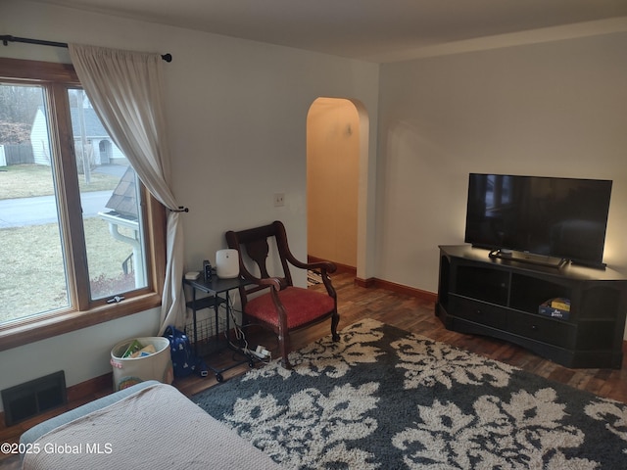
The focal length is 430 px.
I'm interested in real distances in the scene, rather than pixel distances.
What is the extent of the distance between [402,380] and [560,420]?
96 centimetres

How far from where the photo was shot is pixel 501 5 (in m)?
2.55

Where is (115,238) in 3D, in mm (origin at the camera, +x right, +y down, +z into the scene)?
(-1361, 24, 2977)

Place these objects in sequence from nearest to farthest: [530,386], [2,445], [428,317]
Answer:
[2,445], [530,386], [428,317]

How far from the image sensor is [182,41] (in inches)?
120

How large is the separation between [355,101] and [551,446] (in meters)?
3.42

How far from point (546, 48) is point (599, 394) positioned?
264 centimetres

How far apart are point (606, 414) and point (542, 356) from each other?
29.7 inches

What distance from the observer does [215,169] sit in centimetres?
335

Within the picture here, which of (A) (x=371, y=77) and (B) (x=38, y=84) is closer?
(B) (x=38, y=84)

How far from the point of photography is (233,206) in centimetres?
352

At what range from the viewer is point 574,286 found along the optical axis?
10.2ft

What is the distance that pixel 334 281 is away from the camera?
5.20 m

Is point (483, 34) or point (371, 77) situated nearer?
point (483, 34)

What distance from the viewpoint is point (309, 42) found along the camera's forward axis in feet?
11.5

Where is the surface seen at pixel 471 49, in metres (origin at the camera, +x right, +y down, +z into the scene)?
(1.40, -1.64, 3.84)

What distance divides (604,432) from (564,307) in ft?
3.23

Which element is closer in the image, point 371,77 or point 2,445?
point 2,445

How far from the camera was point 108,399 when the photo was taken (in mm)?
1994

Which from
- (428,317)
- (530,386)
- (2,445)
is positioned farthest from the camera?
(428,317)

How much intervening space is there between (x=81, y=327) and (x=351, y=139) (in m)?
3.50

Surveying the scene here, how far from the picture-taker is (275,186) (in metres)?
3.82

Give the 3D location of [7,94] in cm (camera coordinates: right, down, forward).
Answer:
(-172, -79, 244)
